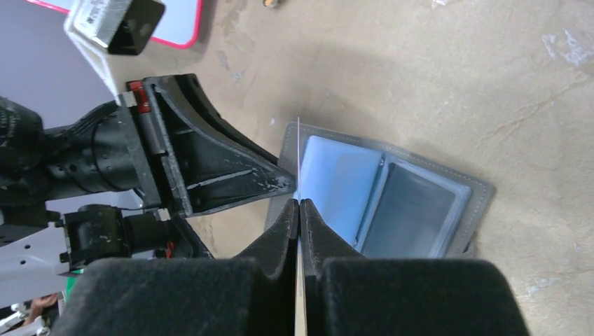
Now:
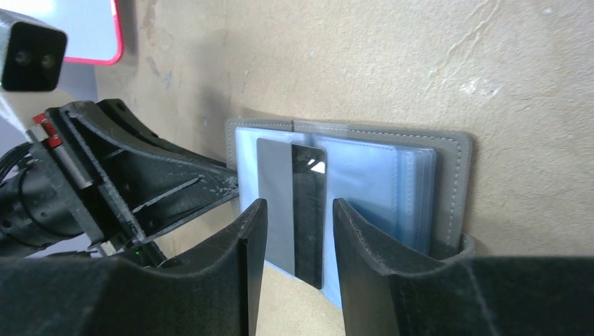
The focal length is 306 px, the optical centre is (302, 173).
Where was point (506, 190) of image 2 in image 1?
[515, 220]
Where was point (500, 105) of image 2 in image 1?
[522, 168]
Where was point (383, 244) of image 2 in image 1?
on the gripper
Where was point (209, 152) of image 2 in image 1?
[267, 148]
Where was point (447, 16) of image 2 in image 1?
[501, 106]
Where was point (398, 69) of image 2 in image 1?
[458, 128]
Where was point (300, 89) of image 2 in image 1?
[376, 121]
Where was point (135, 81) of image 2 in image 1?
[196, 66]
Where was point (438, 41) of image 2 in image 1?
[491, 119]
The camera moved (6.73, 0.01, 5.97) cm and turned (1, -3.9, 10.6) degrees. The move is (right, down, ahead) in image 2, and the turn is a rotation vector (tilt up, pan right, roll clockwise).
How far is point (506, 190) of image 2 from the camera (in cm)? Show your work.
Same point in image 1: (515, 220)
Lens distortion: small
Corrected for the turn = (515, 220) rotated by (-1, 3.9, -10.6) degrees = (554, 184)
Disparity in x = 554 - 506 = 48 px
Pixels from centre = 554 - 302 = 252 px
Depth = (focal length * move right - pixels from centre * move ahead) / disparity = (306 * 6.73 - 252 * 5.97) / 48 = (2059.38 - 1504.44) / 48 = 554.94 / 48 = 11.6 cm
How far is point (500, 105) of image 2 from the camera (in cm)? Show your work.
Same point in image 1: (522, 168)
Lens distortion: small
Corrected for the turn = (522, 168) rotated by (-1, 3.9, -10.6) degrees = (550, 129)
Disparity in x = 550 - 500 = 50 px
Pixels from centre = 550 - 302 = 248 px
Depth = (focal length * move right - pixels from centre * move ahead) / disparity = (306 * 6.73 - 248 * 5.97) / 50 = (2059.38 - 1480.56) / 50 = 578.82 / 50 = 11.6 cm
